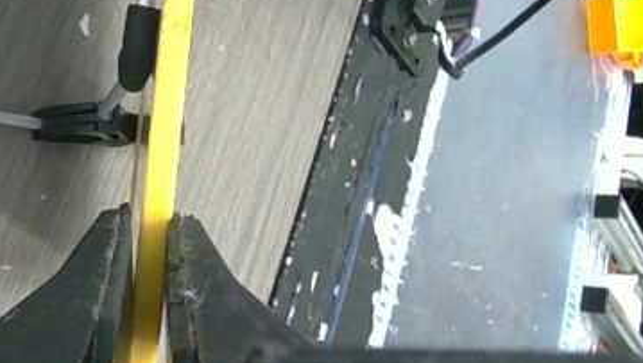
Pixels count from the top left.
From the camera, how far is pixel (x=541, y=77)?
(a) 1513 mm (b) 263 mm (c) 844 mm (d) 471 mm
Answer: c
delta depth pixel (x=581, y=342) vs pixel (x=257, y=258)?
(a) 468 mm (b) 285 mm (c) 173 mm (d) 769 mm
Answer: a
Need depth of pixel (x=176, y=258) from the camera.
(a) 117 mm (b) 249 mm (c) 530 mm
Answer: a
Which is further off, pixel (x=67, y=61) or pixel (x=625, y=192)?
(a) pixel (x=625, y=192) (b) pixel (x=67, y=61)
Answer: a
